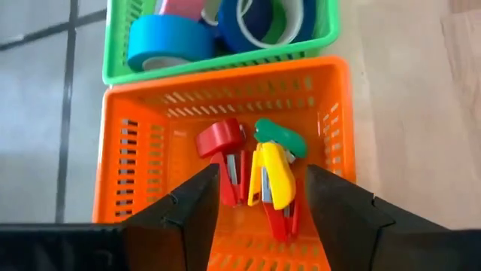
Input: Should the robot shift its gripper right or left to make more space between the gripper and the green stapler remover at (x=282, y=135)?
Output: Left.
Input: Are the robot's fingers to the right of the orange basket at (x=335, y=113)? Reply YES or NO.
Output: NO.
